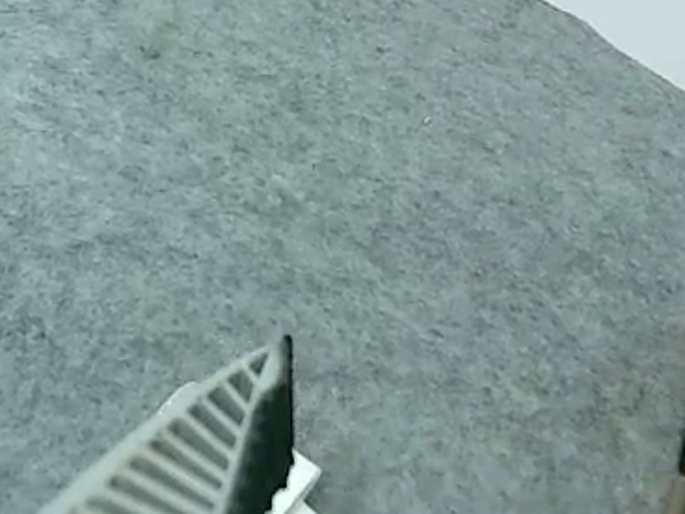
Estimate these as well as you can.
[request] Please report the distance between the lens and the surface at column 648, row 311.
A. 0.261 meters
B. 0.568 meters
[reply] A
[request] From the camera, how far is the surface at column 635, row 371?
A. 0.736 meters
B. 1.273 meters
C. 0.425 meters
D. 0.246 meters
[reply] D
[request] For this image, determine the depth of the surface at column 116, row 252.
A. 0.639 meters
B. 0.381 meters
C. 0.227 meters
[reply] C
[request] Quick check: how far is the surface at column 579, row 414 from the surface at column 635, row 371?
A. 0.026 meters
B. 0.013 meters
[reply] A
[request] Compute the norm of the vector from the surface at column 352, row 99 to the surface at column 64, row 326.
A. 0.035 meters
B. 0.019 meters
C. 0.065 meters
D. 0.122 meters
[reply] D
[request] Which is closer to the camera if you compare the surface at column 64, row 326 and the surface at column 352, row 99?
A. the surface at column 64, row 326
B. the surface at column 352, row 99
[reply] A
